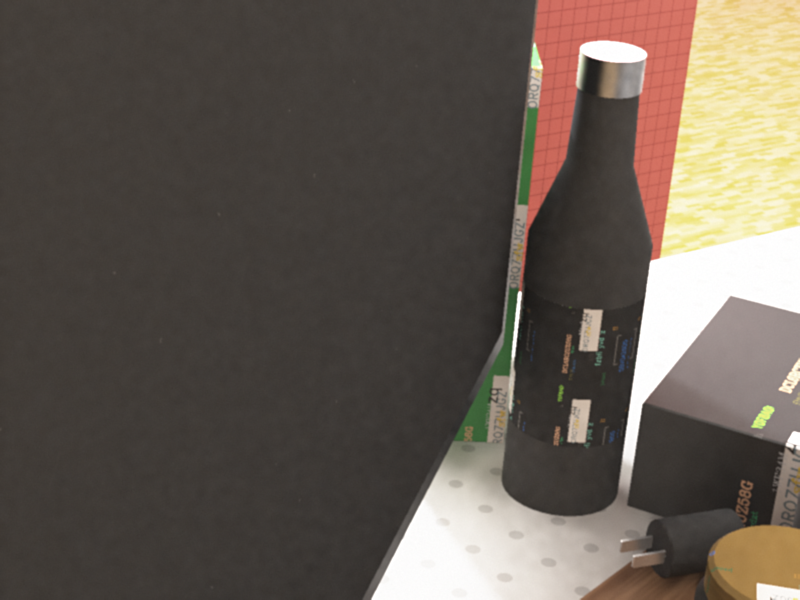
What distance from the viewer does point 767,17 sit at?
4094 mm

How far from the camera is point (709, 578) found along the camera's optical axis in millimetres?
639

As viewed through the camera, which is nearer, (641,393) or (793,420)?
(793,420)

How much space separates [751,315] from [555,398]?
0.164 m

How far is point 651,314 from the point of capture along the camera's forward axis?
104.9cm

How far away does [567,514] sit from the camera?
0.836m

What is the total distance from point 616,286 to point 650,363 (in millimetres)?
217

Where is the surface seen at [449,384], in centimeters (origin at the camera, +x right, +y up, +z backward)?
(2.1, -3.6, -71.7)

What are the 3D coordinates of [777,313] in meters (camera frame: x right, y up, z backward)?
(0.207, -0.007, -0.922)

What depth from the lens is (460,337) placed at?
28.44 inches

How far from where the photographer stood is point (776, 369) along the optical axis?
862mm

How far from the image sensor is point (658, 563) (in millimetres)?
785

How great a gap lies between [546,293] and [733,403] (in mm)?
115

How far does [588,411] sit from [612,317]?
0.051 m

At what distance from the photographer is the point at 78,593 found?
35.1 centimetres

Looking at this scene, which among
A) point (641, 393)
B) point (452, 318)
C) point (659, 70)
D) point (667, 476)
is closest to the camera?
point (452, 318)

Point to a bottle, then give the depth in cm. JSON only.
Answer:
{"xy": [582, 302], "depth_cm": 78.4}

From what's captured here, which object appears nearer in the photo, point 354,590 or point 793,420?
point 354,590
